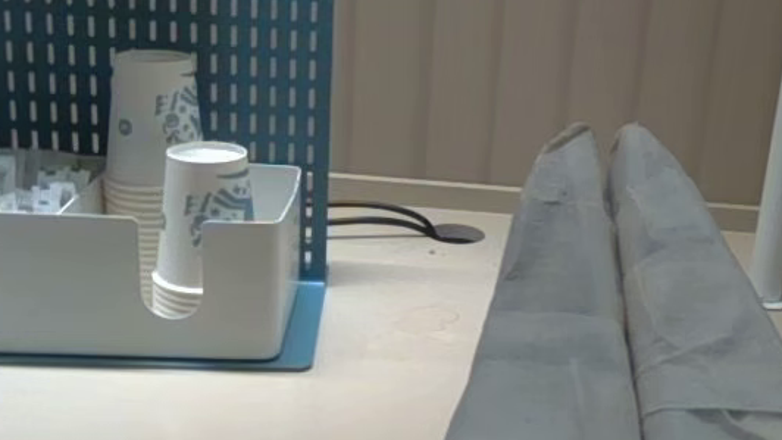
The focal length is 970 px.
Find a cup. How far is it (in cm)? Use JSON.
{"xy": [209, 175], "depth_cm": 62.0}
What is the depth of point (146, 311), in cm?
62.9
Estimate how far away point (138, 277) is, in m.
0.621
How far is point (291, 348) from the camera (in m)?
0.679
